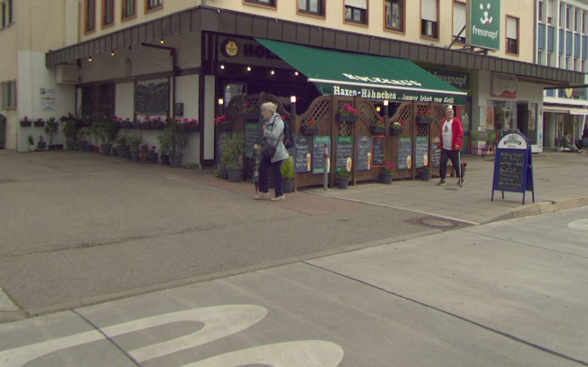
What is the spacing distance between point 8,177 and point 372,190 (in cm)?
815

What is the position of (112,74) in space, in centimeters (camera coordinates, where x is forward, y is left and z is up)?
(1811, 615, 355)

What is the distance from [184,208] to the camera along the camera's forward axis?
856 cm

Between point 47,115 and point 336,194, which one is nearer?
point 336,194

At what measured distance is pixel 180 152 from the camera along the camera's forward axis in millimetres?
14276

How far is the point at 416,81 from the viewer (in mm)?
13994

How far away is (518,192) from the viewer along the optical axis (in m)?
10.9

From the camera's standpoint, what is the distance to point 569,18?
3725 centimetres

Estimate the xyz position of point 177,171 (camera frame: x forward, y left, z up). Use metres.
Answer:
(13.01, 2.79, 0.28)

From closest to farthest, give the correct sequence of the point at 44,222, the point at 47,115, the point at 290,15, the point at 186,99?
the point at 44,222 → the point at 186,99 → the point at 290,15 → the point at 47,115

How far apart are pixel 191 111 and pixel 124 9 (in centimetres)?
572

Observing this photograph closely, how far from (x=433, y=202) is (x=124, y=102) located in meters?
11.5

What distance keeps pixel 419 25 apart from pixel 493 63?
2.95 m

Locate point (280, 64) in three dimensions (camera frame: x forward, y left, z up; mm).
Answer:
(15426, 373, 3290)

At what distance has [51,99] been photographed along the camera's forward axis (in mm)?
20374

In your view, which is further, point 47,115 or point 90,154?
point 47,115

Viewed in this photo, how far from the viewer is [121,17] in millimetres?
17438

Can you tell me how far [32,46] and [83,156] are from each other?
5.74 metres

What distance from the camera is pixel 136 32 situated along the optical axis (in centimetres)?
1390

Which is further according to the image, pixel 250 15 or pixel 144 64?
pixel 144 64

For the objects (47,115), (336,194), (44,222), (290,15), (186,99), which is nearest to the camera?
(44,222)

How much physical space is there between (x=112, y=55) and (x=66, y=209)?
36.5 ft

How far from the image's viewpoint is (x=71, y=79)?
66.1 feet
